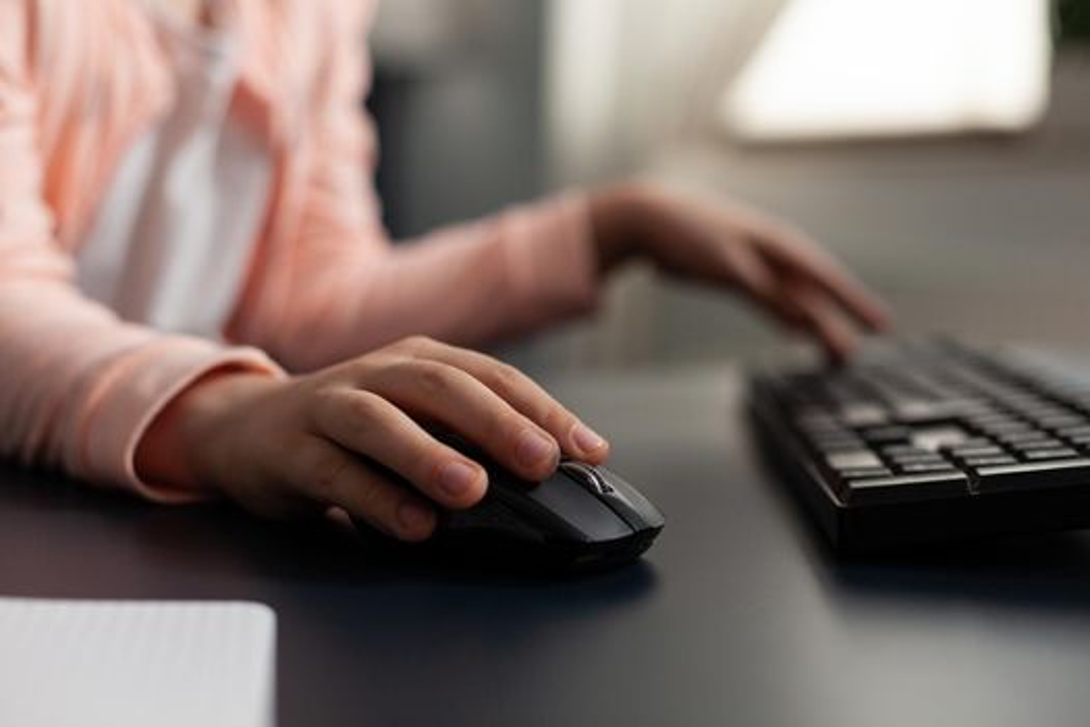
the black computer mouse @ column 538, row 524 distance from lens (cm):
55.5
